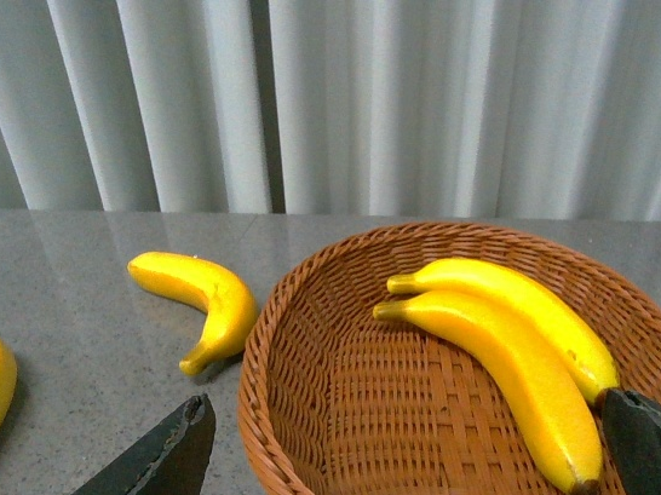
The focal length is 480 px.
Q1. To group a napkin with the yellow banana at (581, 350), which side of the photo, left or right, should it be placed on?
A1. right

Q2. Which way should the yellow banana at (581, 350) slide to reach the nearer side edge of the photo, left or right?
A2. right

